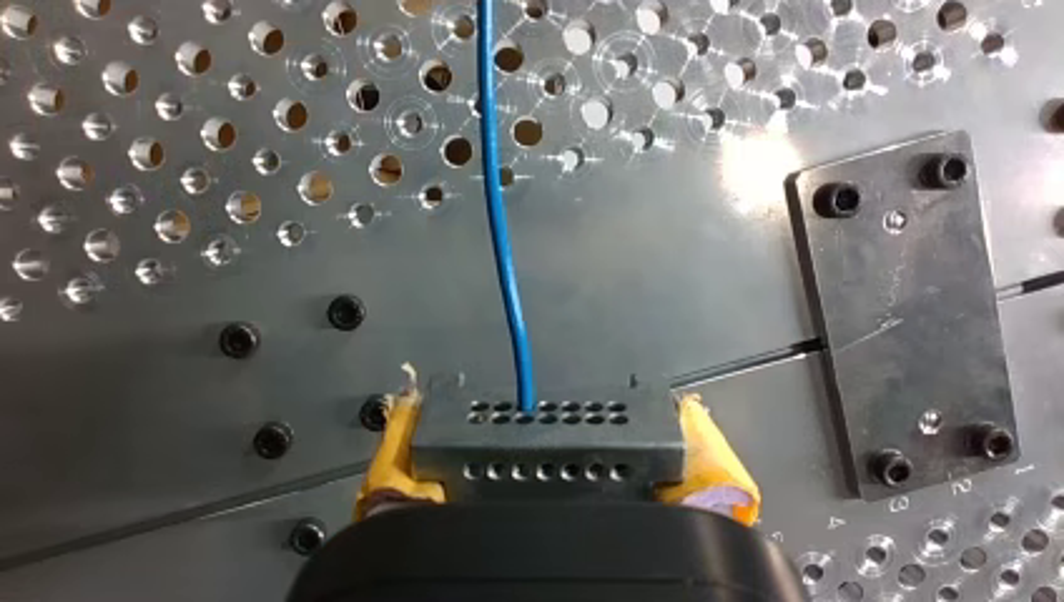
Operator: Need to know how long the bolted metal plate is before moving on. In cm, please. Number only.
Robot: 10.0
Operator: Grasp planning: width of the bolted metal plate (cm)? Number only.
Robot: 5.1
Operator: What's the range from the camera to the bolted metal plate (cm)? Number only.
Robot: 21.7
